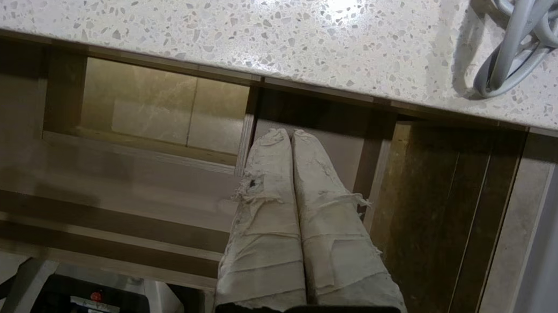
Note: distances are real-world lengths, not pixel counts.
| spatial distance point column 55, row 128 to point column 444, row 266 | 779 mm |
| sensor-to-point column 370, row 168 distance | 701 mm |
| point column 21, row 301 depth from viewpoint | 820 mm |
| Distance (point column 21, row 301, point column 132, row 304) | 282 mm |
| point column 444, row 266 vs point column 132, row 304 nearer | point column 444, row 266 |
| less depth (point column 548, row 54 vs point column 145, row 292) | point column 548, row 54 |
